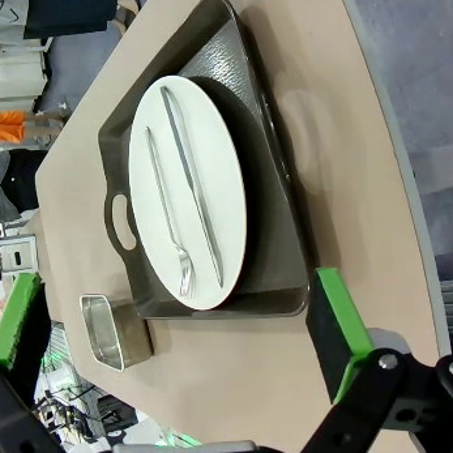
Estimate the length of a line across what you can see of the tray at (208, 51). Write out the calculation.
Actual size ≈ 29.4 cm
Edges: (163, 49), (226, 317)
Size in the image = √((226 − 163)² + (317 − 49)²) = 275 px
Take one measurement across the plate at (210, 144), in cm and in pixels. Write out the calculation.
Actual size ≈ 25.3 cm
Edges: (168, 78), (206, 308)
Size in the image = √((206 − 168)² + (308 − 78)²) = 233 px
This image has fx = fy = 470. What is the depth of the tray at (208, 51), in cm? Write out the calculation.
Distance from the camera = focal length × actual size ÷ size in the image = 470 × 29.4 ÷ 275 = 50.2 cm
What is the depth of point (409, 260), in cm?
29.3
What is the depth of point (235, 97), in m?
0.441
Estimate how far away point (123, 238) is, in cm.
74.9
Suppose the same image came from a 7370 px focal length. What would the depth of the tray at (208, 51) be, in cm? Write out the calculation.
Distance from the camera = focal length × actual size ÷ size in the image = 7370 × 29.4 ÷ 275 = 787.9 cm
